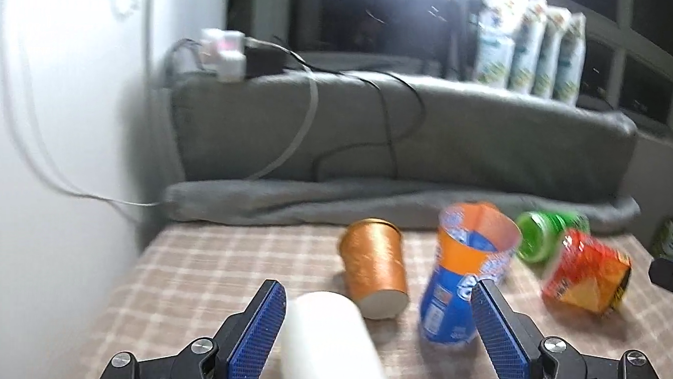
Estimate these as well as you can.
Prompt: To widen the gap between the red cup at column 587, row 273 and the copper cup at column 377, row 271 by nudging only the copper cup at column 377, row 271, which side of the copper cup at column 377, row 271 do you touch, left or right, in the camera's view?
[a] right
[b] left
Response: [a] right

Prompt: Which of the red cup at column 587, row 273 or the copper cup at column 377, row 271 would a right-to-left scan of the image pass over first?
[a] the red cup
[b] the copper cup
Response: [a] the red cup

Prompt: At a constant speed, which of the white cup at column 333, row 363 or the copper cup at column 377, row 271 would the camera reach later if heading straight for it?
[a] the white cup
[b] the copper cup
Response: [b] the copper cup

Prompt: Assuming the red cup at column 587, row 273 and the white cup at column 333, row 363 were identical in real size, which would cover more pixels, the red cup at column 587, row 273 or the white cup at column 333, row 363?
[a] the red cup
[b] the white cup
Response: [b] the white cup

